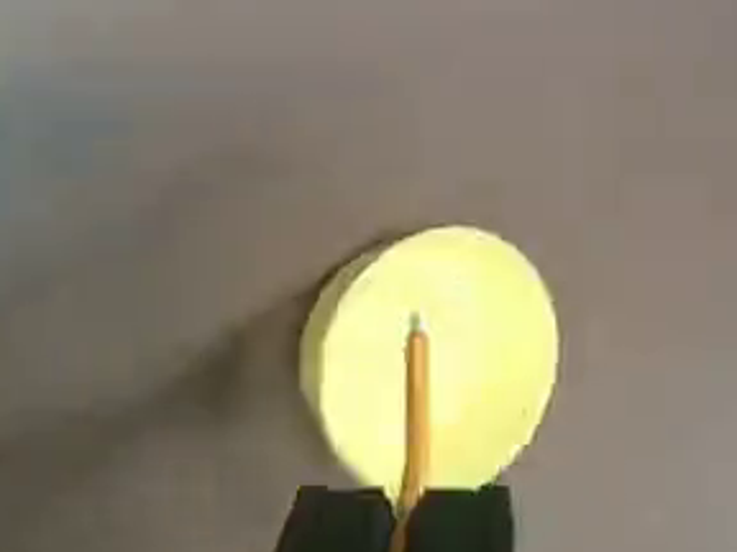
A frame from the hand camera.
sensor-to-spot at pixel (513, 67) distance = 475 mm
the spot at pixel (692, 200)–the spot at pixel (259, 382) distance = 268 mm
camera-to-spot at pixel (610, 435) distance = 534 mm
